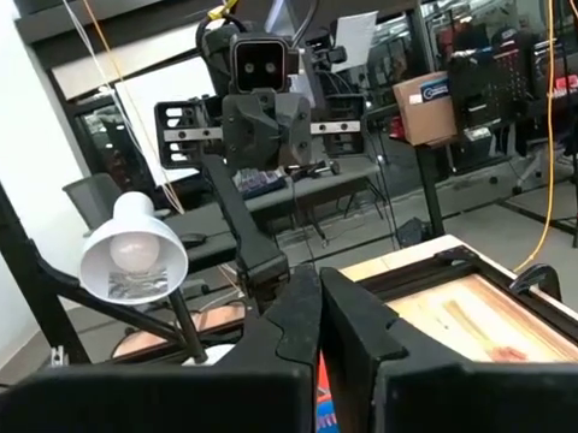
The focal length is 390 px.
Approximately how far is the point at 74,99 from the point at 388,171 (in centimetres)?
285.0

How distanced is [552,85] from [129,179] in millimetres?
3181

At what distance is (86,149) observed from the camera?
3.43m

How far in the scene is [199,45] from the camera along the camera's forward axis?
1.309 ft

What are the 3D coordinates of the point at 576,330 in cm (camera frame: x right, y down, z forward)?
(35.9, 14.2, 48.6)

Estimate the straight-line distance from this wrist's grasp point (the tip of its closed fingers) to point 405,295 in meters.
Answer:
0.63

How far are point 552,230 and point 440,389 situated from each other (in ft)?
9.37

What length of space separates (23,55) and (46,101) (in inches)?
14.64

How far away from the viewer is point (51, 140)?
3128 mm

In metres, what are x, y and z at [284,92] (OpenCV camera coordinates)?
(-0.004, -0.115, 0.359)

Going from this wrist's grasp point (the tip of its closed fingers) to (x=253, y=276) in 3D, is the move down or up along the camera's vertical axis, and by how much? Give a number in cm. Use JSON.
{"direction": "down", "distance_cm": 8.0}

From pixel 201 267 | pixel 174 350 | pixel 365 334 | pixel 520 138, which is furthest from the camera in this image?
pixel 520 138

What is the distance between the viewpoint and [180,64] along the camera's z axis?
10.075 ft

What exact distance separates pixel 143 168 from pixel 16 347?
161.1 cm

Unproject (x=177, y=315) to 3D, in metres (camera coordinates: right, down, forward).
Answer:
(-0.176, 0.157, 0.614)

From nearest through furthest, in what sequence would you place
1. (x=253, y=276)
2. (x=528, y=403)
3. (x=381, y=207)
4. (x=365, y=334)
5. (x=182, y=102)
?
(x=528, y=403)
(x=365, y=334)
(x=182, y=102)
(x=253, y=276)
(x=381, y=207)

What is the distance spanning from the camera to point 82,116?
11.072ft

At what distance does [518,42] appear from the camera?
2.06 meters

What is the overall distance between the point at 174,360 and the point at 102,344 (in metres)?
2.14

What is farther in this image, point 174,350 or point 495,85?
point 495,85

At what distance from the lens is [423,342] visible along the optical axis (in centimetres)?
6.4

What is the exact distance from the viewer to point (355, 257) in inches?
112.33

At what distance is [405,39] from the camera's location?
344.2cm

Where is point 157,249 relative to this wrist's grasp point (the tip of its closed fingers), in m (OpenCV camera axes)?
(-0.180, 0.024, 0.394)

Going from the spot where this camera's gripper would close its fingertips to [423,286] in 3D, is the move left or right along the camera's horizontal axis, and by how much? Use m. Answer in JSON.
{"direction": "right", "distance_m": 0.229}

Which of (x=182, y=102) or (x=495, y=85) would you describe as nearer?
(x=182, y=102)
